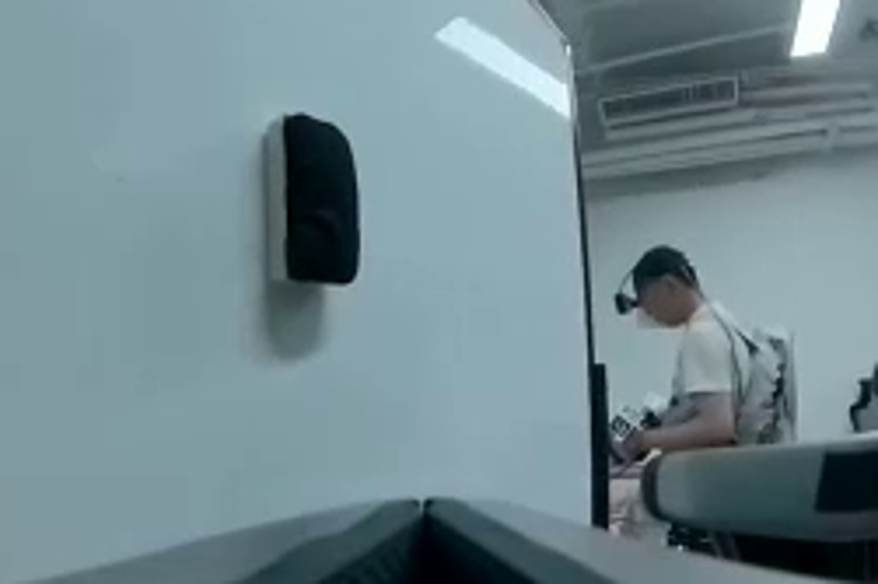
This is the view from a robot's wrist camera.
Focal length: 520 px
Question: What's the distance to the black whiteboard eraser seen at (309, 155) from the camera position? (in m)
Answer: Looks like 0.318 metres.

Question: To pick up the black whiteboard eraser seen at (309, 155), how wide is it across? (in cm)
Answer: Maybe 5.6 centimetres.

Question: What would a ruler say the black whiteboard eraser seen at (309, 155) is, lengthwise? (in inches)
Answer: Roughly 4.0 inches at its longest.

